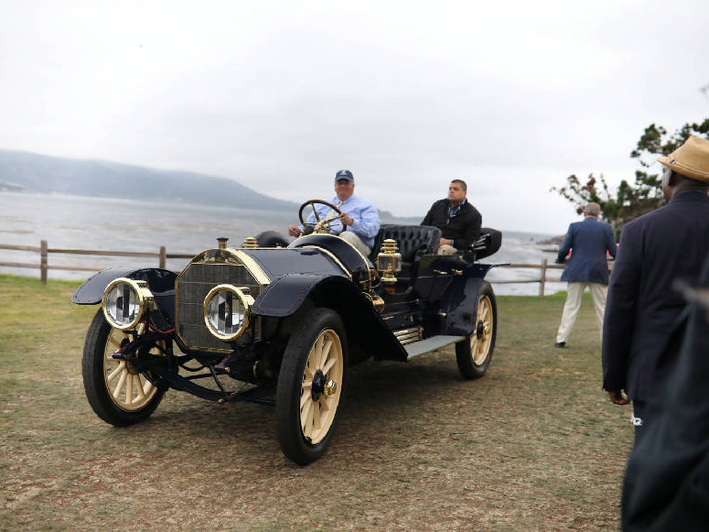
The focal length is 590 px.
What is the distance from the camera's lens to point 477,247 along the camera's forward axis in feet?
19.4

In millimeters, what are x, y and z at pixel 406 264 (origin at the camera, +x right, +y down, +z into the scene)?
(456, -16, 5209)

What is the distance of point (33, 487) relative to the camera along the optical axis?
2947 millimetres

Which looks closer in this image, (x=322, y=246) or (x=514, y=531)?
(x=514, y=531)

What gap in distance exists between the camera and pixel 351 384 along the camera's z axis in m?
5.31

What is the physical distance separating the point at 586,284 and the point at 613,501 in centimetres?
469

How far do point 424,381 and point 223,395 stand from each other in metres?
2.50

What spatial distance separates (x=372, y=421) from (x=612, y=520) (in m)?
1.78

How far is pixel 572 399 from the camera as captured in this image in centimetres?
492

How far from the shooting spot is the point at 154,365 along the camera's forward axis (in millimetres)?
3686

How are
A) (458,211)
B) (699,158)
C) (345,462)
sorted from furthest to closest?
(458,211) → (345,462) → (699,158)

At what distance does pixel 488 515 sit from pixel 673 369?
5.45 feet

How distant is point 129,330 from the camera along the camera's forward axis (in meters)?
3.60

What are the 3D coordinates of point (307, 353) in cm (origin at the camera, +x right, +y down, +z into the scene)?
(-26, 48, 324)

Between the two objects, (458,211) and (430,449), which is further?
(458,211)

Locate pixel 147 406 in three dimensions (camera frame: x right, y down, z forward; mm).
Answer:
(-1424, 964, 4056)

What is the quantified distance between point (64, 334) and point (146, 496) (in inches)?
184

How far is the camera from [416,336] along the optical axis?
5.19 meters

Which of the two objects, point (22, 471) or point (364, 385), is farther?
point (364, 385)

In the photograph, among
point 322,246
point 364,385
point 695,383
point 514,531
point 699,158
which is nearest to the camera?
point 695,383

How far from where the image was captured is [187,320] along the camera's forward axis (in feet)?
12.2

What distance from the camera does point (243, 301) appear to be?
11.0ft

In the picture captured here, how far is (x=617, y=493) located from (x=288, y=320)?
2051 mm
